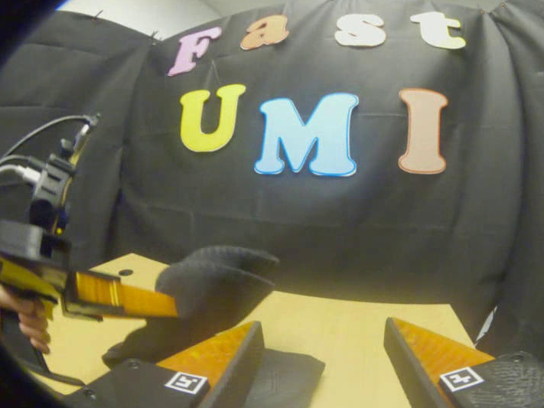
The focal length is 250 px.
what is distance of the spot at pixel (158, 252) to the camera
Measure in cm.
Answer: It's roughly 112.7 centimeters from the lens.
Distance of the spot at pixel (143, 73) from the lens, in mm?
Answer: 1197 millimeters from the camera.
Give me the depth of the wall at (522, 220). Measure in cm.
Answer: Somewhere near 47.8 centimeters.
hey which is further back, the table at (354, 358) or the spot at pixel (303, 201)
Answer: The spot at pixel (303, 201), it's more distant.
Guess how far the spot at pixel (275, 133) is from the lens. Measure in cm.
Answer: The depth is 83.5 centimeters.
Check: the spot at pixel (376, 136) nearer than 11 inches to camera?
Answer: No
